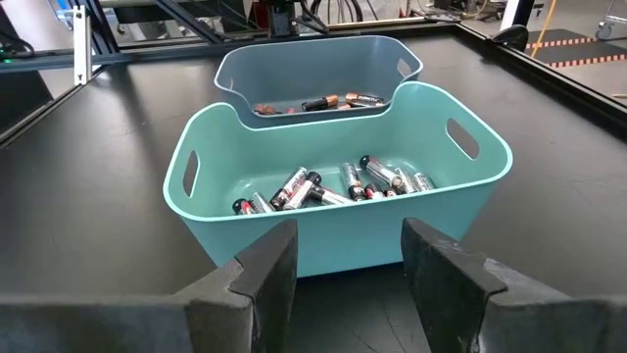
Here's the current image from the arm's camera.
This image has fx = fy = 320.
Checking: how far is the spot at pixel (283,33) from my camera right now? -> It's roughly 0.664 m from the lens.
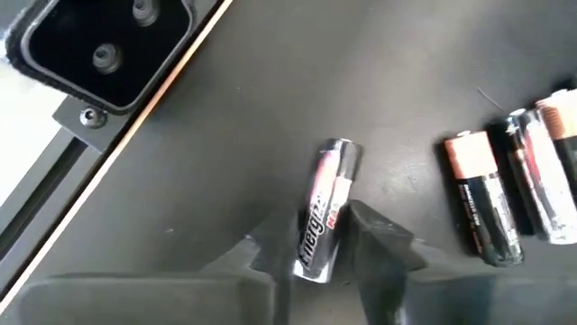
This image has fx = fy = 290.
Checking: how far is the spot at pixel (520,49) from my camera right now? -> It's roughly 0.119 m from the lens.
